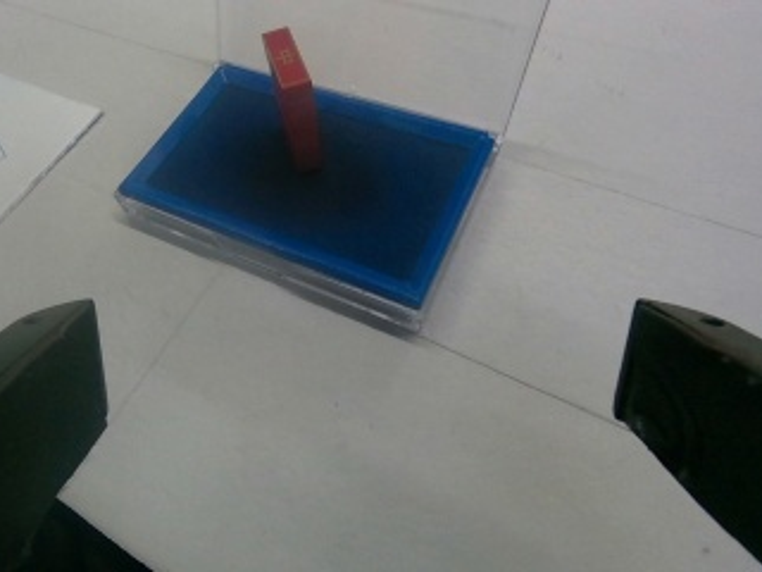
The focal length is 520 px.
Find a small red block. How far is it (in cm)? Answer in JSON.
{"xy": [291, 98], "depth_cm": 17.6}
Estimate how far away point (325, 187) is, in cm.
20.4
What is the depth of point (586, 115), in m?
0.23
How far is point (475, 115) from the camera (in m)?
0.23
